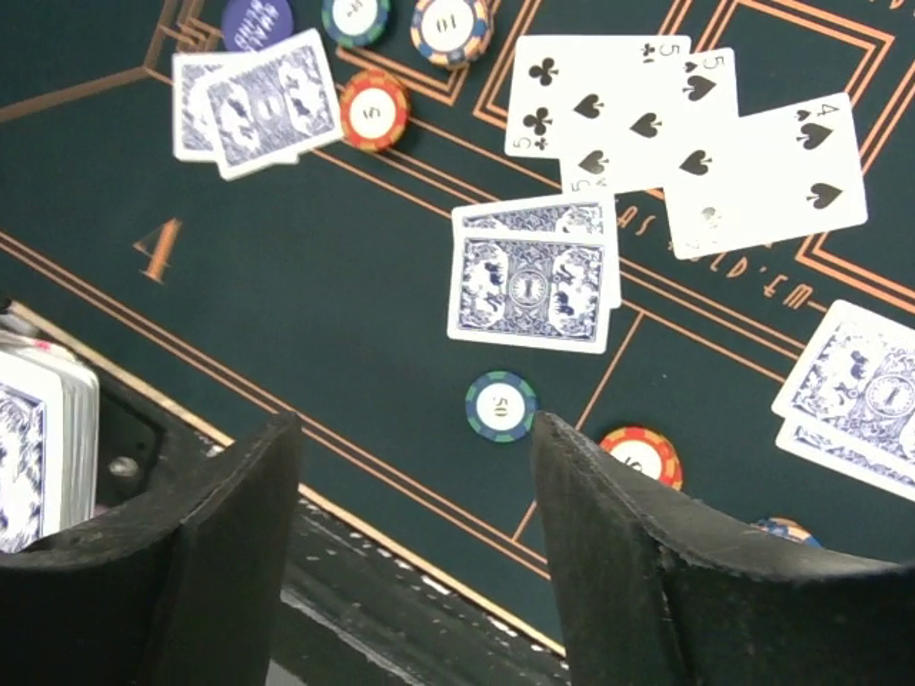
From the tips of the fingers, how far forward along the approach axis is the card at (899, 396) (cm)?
10.5
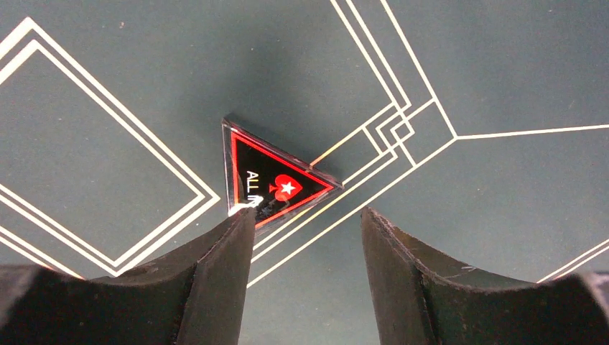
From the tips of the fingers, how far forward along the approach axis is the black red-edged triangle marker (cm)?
2.6
